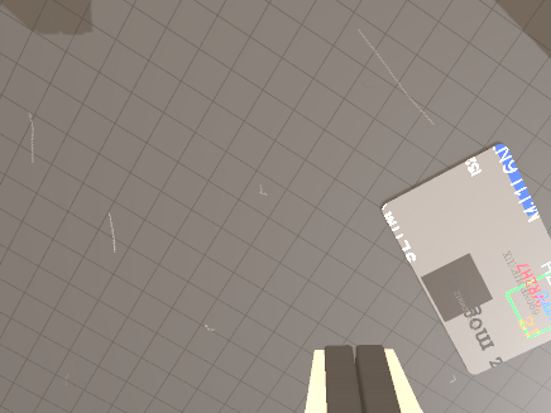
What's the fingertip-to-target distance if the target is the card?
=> 10.5 centimeters
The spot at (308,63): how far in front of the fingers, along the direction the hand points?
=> 8.6 centimeters
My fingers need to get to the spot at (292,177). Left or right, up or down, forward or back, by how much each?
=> Left: 1.9 centimeters, then up: 4.1 centimeters, then forward: 8.8 centimeters
